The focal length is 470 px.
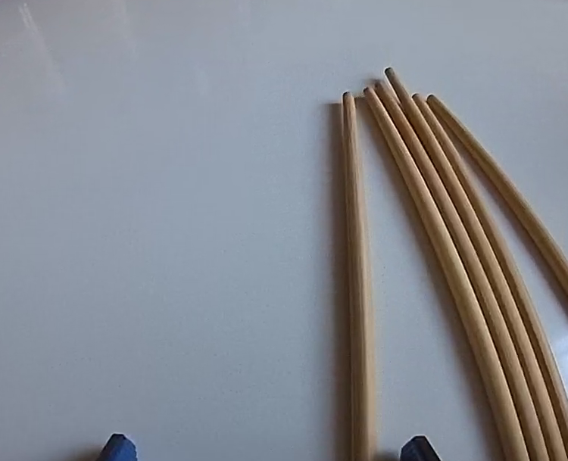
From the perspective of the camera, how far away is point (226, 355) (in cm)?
12.9

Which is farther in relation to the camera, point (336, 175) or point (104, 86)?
point (104, 86)

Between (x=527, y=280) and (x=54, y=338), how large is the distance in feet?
0.519

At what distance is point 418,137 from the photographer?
0.176 meters

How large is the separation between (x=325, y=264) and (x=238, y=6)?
160 millimetres

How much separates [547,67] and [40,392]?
0.280 m

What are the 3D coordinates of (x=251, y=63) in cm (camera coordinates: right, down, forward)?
(-1.4, -7.5, 19.9)

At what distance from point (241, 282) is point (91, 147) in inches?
3.40

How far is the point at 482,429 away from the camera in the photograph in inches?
4.65

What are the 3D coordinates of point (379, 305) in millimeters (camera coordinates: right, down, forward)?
(29, 22, 139)

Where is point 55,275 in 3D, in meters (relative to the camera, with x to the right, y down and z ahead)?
(-0.076, 0.013, 0.141)

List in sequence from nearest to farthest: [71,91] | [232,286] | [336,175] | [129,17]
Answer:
1. [232,286]
2. [336,175]
3. [71,91]
4. [129,17]

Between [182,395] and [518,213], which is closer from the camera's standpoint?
[182,395]

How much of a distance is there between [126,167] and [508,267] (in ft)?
0.458

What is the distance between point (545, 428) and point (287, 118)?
5.63 inches

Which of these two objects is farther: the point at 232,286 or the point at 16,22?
the point at 16,22

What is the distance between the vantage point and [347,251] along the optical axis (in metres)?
0.148

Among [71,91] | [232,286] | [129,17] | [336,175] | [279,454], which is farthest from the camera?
[129,17]

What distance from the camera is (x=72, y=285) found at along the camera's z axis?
13.9 cm

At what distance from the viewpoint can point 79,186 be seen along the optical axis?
0.161m

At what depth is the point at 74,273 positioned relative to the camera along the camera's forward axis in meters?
0.142

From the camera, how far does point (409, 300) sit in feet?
0.459

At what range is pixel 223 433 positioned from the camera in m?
0.116
